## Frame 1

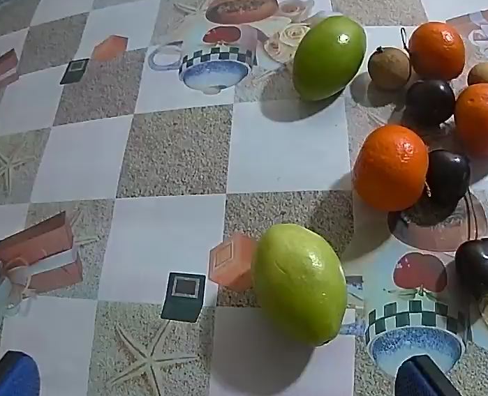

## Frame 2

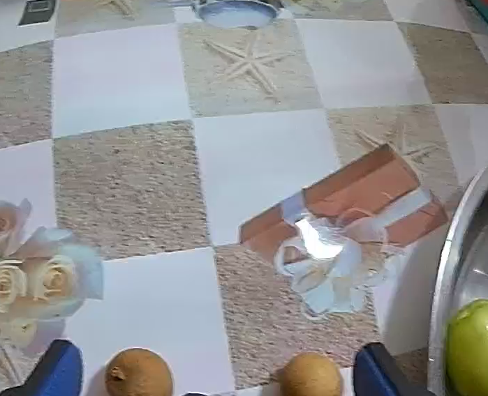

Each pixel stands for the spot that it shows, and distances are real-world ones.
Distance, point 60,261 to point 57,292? about 1.4 cm
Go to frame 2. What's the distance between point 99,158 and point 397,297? about 14.9 cm
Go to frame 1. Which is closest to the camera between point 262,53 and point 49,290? point 49,290
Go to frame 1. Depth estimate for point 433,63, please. about 21.3 cm
